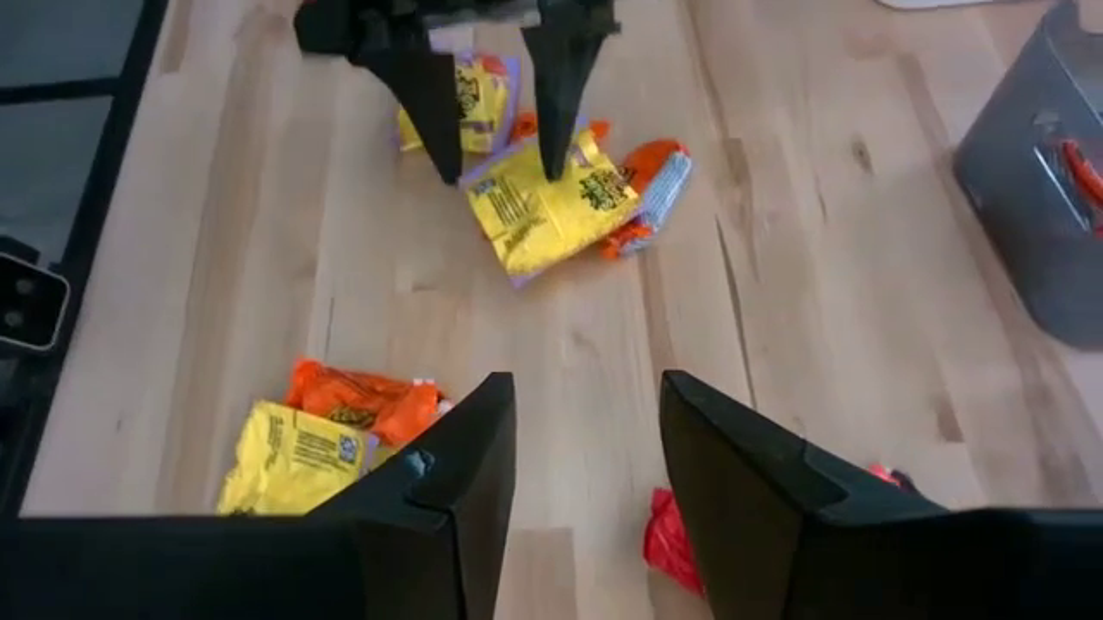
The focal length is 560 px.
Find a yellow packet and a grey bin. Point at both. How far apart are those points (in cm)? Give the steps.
Yellow packet: at (545, 217), depth ≈ 28.1 cm
Grey bin: at (1031, 205), depth ≈ 24.5 cm
Offset across the image ≈ 21.5 cm
Depth offset = 28.1 - 24.5 = 3.6 cm
Total distance = √(offset across the image² + depth offset²) = √(21.5² + 3.6²) = 21.8 cm
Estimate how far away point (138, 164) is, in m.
0.356
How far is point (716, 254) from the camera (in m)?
0.289
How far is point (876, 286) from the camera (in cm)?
27.4
